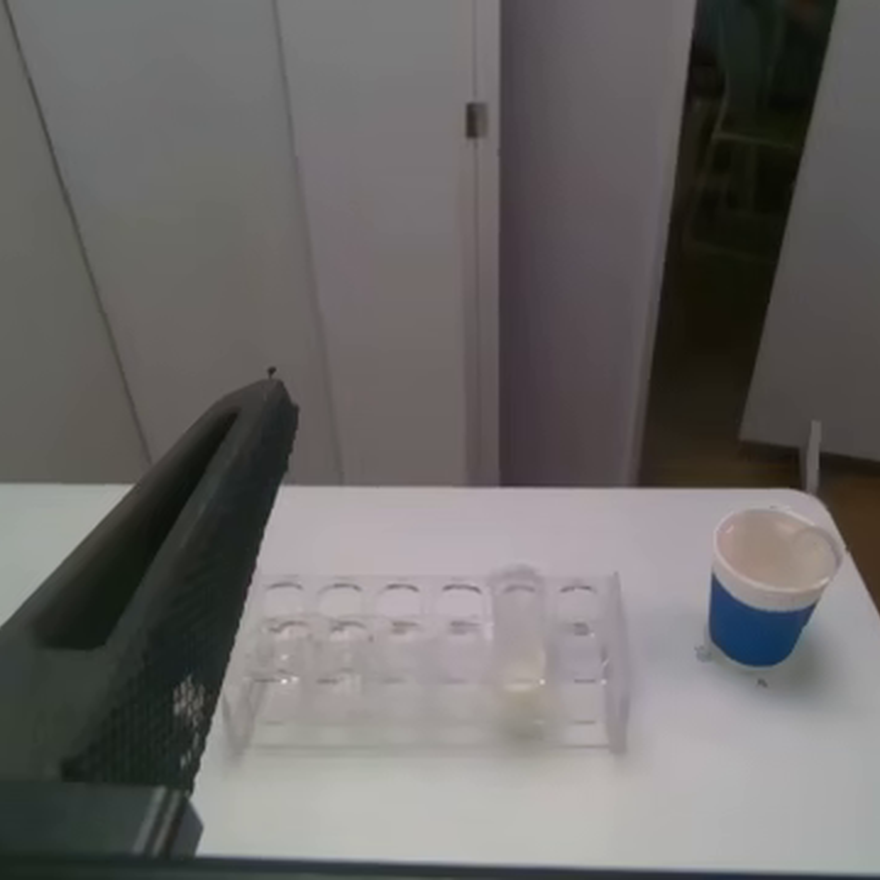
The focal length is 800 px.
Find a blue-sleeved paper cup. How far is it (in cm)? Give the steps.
Location: (776, 553)
Endpoints: (719, 650), (796, 514)
Apparent size = sqrt((796 - 719)**2 + (650 - 514)**2) = 156 px
Actual size ~ 10.3 cm
Distance from the camera = focal length * actual size / apparent size = 800 * 10.3 / 156 = 52.8 cm
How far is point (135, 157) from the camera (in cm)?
127.2
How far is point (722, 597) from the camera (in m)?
0.506
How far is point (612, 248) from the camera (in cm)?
124.3
